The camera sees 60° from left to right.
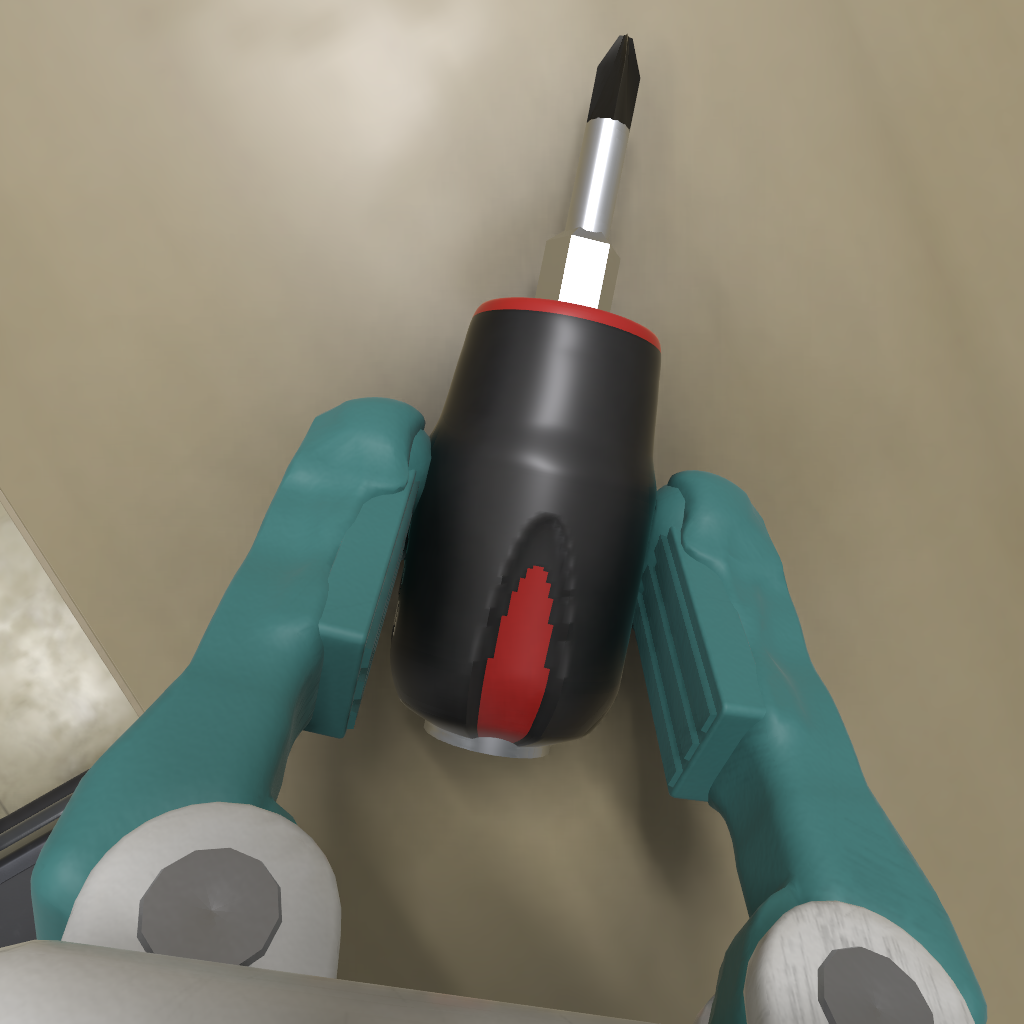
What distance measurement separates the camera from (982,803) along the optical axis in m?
0.149

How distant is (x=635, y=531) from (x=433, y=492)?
2.5cm

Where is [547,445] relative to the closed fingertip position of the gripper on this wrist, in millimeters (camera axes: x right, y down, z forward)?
(2, -7, -19)

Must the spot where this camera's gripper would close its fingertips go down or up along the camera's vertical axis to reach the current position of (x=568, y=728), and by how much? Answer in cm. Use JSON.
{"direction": "down", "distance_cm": 2.7}

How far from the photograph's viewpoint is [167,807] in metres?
0.068

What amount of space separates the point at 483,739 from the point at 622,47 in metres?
0.094

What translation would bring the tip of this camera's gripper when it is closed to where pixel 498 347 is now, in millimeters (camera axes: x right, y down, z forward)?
(-4, -20, -14)

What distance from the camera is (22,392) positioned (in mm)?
126

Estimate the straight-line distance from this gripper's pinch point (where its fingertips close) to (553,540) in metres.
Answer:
0.019

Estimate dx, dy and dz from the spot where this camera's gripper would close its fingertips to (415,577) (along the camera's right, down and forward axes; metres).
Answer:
(-0.014, 0.009, -0.014)

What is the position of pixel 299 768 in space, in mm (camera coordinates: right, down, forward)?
(-32, 39, 135)

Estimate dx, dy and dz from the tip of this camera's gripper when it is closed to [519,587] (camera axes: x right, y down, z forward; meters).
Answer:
(-0.002, 0.010, -0.018)

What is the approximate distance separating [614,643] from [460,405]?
0.035 m

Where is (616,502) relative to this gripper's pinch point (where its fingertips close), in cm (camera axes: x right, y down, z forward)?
(1.0, 0.0, -1.6)

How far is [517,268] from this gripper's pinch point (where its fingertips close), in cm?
3.7

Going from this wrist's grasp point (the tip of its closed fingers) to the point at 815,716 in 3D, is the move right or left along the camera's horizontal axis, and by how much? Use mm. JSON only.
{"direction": "right", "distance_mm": 30}

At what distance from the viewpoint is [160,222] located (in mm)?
126

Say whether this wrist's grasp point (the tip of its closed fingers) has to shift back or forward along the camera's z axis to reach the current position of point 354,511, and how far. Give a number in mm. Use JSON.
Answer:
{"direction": "back", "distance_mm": 24}

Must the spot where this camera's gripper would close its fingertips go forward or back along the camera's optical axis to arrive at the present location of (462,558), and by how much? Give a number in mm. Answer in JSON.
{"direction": "back", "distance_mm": 18}

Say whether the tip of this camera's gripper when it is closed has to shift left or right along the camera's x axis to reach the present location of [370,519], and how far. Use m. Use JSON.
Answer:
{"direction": "left", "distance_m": 0.018}
